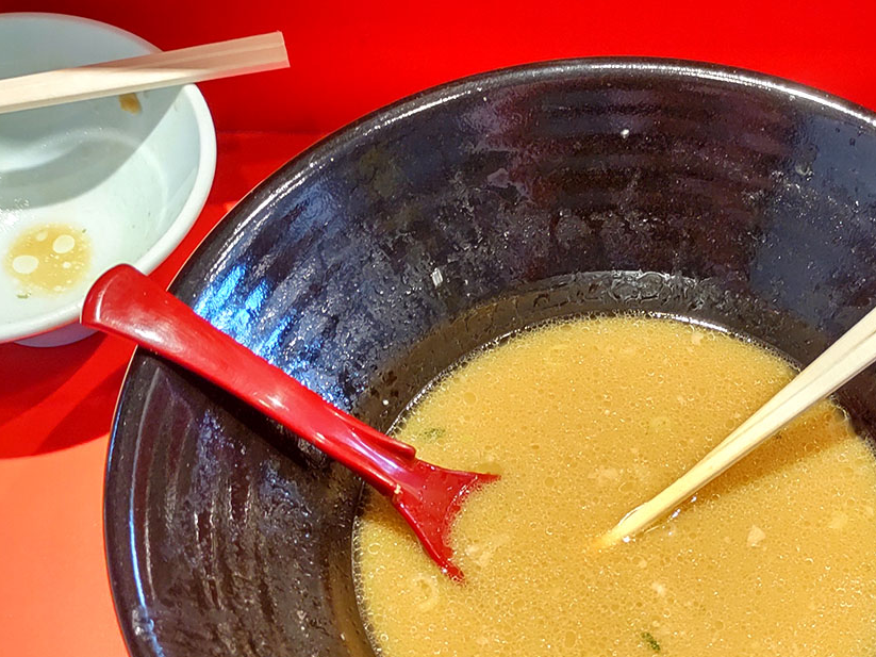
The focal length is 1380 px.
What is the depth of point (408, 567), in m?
0.375
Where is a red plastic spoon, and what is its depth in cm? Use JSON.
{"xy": [284, 404], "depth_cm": 33.5}
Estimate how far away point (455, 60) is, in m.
0.432
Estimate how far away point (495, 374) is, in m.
0.407
